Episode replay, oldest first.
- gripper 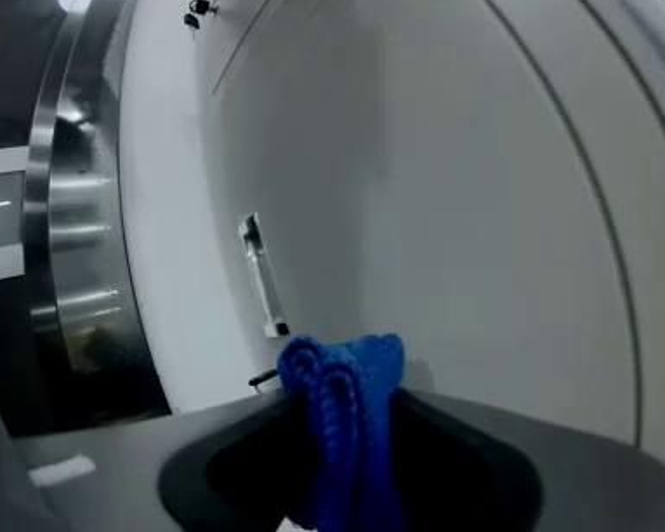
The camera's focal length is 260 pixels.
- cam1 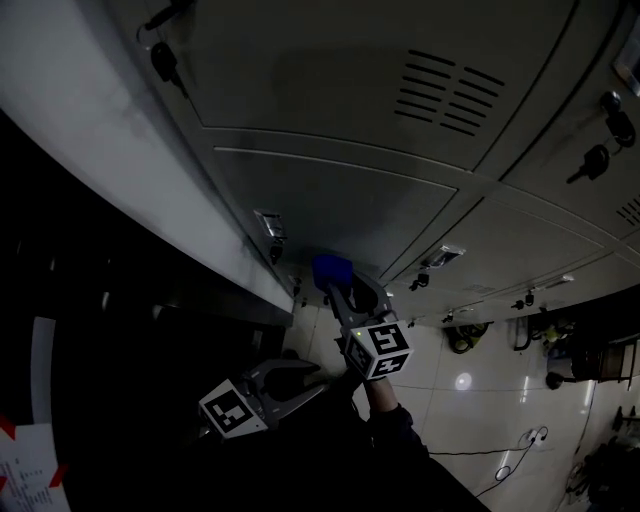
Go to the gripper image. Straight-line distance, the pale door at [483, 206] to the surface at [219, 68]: 0.33 meters.
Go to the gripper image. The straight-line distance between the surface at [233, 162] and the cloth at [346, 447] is 0.26 meters.
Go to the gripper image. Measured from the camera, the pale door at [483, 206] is 0.09 meters away.
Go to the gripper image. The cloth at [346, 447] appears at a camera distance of 0.07 meters.
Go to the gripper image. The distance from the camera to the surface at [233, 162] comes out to 0.24 meters.
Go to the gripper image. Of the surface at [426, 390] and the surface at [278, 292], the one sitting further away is the surface at [278, 292].
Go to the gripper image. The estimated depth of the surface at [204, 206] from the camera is 0.30 meters.
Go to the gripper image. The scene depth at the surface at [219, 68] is 0.25 meters.
